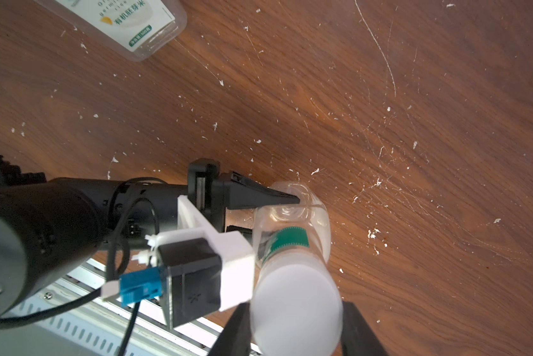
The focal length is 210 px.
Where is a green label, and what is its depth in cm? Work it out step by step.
Pixel: (146, 31)
Opposite edges: (129, 44), (151, 26)
Size in the image = √((151 − 129)² + (44 − 26)²) = 28 px
Physical size ≈ 3.0 cm
Distance from the camera = focal length × physical size ÷ size in the image = 210 × 3.0 ÷ 28 = 22.5 cm
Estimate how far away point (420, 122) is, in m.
0.293
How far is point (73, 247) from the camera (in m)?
0.129
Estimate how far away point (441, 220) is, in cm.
31.3
